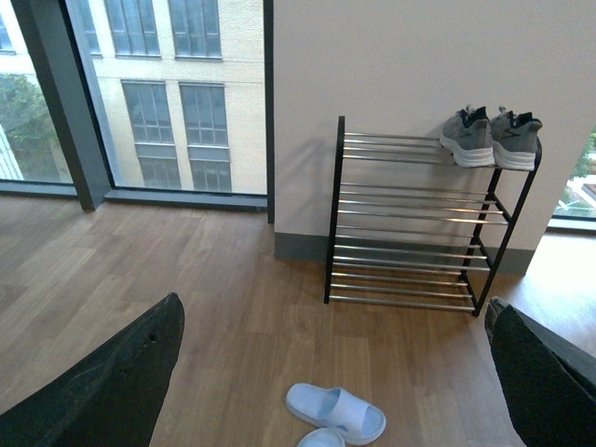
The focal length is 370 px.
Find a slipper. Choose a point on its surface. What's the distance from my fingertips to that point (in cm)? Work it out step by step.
Where the fingertips would meet: at (330, 307), depth ~ 10.2 cm
Slipper: at (335, 413), depth ~ 77.1 cm
Ahead = object depth - fingertip depth = 77.1 - 10.2 = 66.9 cm
Right of the fingertips ~ 7.1 cm
Down from the fingertips ~ 36.5 cm
Straight-line distance = sqrt(ahead**2 + right**2 + down**2) = sqrt(66.9**2 + 7.1**2 + 36.5**2) = 76.5 cm
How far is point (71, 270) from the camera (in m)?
1.238
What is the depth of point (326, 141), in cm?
103.7
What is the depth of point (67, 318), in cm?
105.9
